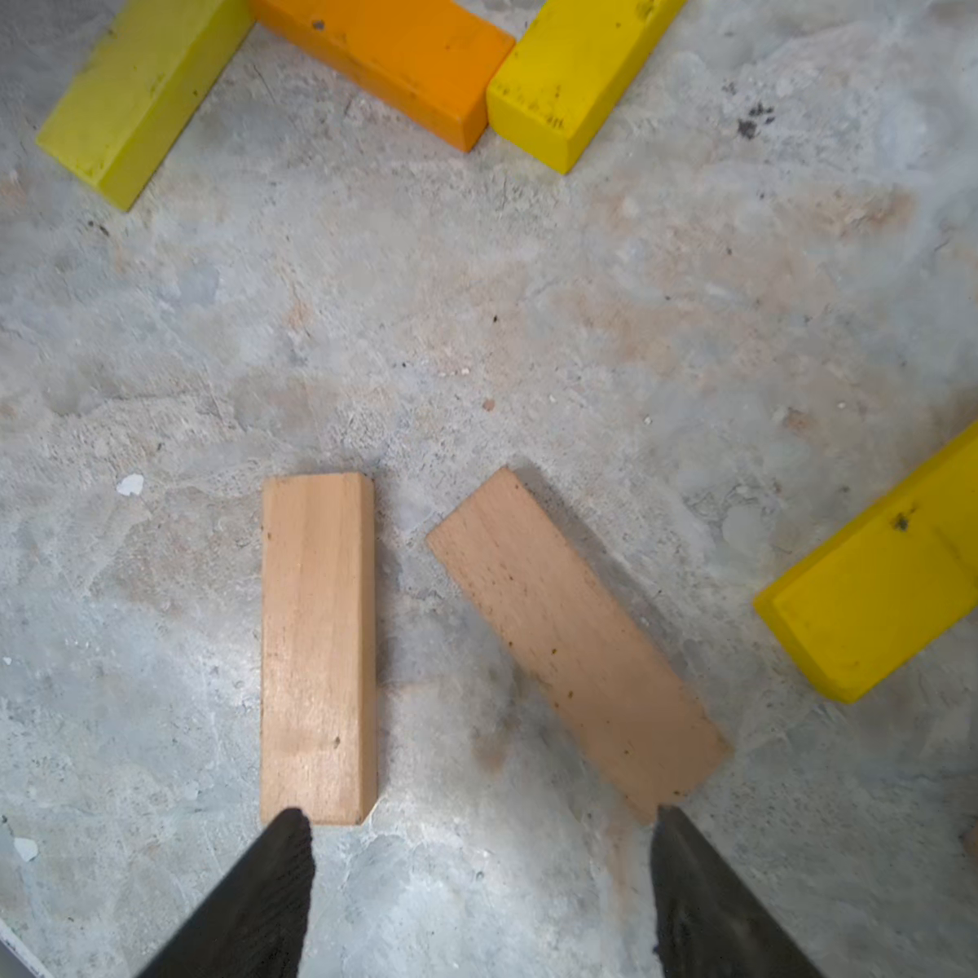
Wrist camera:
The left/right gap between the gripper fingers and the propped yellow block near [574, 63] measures 3 centimetres to the right.
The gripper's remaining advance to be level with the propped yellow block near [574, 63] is 13 centimetres.
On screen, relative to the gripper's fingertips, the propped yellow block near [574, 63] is higher.
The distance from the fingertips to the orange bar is 19 centimetres.
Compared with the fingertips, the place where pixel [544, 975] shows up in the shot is lower.
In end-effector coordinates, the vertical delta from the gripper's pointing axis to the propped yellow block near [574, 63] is 13 centimetres up.
